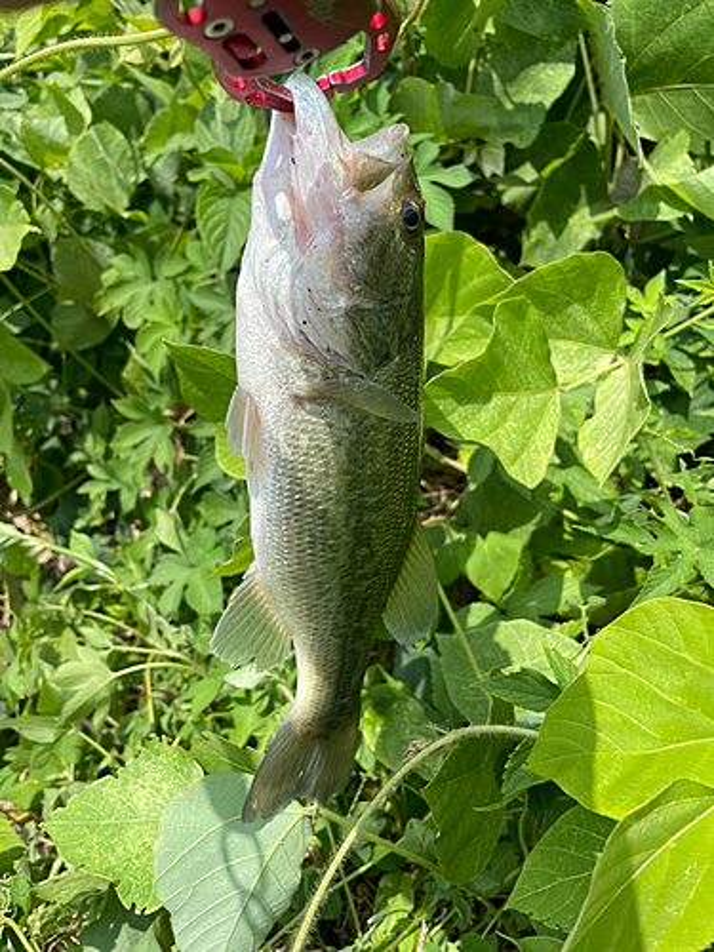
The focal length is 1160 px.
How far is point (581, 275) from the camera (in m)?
0.580
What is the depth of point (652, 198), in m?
0.670
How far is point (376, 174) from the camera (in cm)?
48.5
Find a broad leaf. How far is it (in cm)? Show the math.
Position in the image: (503, 395)
Edge pixels: (507, 301), (509, 473)
Span in pixels = sqrt((509 - 507)**2 + (473 - 301)**2) = 172 px
True span ~ 8.5 cm
Distance from the camera = focal length * true span / span in pixels = 1160 * 8.5 / 172 = 57.3 cm
